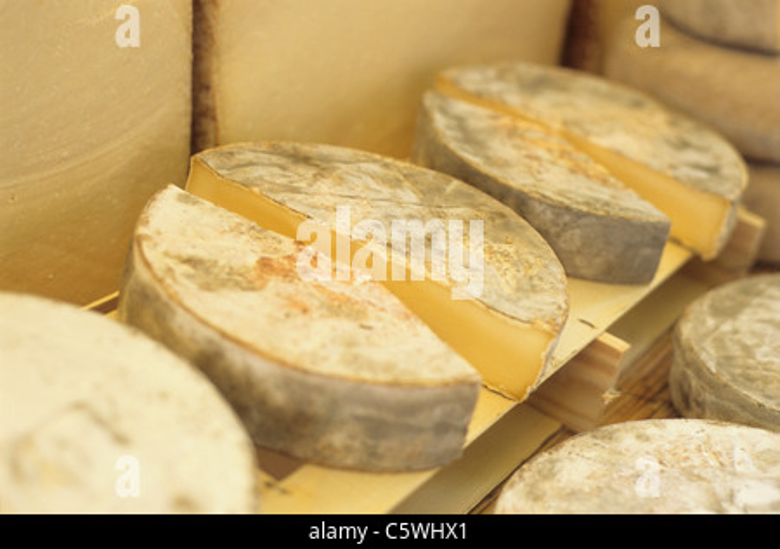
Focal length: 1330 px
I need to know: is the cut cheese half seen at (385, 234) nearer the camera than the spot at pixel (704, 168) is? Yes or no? Yes.
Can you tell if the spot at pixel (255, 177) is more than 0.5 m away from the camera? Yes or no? Yes.
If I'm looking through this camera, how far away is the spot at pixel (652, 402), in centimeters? 79.9 cm.
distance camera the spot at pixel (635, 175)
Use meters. 0.811 m.
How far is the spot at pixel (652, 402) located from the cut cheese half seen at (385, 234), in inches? 9.2 in.
